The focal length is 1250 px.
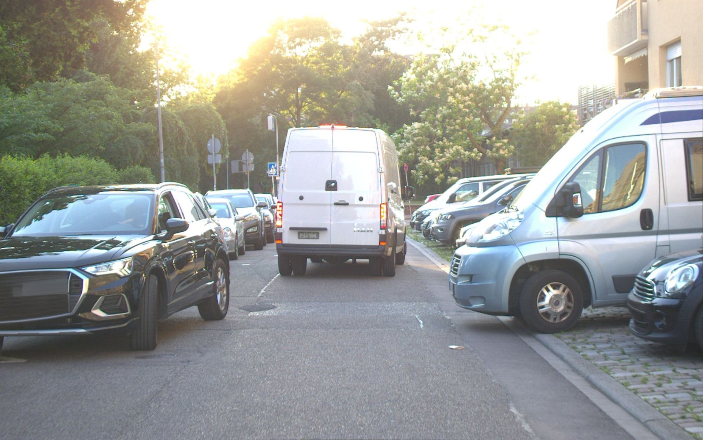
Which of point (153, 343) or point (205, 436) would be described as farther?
point (153, 343)

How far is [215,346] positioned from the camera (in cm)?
1186

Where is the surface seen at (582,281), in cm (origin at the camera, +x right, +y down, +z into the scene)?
(242, 68, 1300)

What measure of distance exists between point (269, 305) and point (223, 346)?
4.47m

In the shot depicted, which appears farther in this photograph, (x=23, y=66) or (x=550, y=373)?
(x=23, y=66)

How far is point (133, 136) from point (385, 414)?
4675 cm

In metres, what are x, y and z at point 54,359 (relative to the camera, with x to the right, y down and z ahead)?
(-2.63, 1.28, 11.19)

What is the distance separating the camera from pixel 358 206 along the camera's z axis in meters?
21.0

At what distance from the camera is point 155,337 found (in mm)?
11553

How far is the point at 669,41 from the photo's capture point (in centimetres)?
3556

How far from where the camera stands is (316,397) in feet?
29.1

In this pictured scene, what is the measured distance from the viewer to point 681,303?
10.5 metres

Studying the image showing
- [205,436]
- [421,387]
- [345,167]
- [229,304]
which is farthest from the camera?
[345,167]

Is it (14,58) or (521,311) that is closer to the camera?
(521,311)

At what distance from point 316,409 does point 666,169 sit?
235 inches

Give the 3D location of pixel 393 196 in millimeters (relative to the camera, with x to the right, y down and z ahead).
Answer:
(739, -314, 21006)

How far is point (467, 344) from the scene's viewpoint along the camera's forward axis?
1210cm

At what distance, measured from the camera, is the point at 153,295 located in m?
11.5

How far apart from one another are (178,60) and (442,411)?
71.9 metres

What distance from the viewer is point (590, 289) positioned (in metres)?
13.0

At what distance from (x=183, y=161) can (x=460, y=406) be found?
47254 millimetres

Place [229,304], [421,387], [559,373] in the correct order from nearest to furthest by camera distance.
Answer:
[421,387] < [559,373] < [229,304]

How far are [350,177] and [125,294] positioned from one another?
33.2ft
